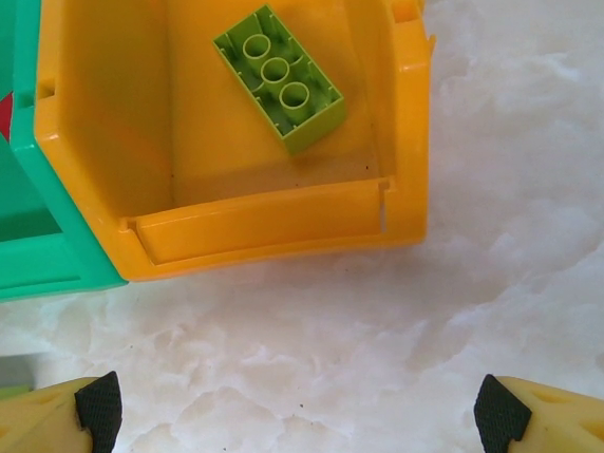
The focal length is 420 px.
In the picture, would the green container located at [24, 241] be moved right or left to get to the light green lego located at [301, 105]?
Right
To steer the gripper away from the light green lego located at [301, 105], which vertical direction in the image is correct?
Down
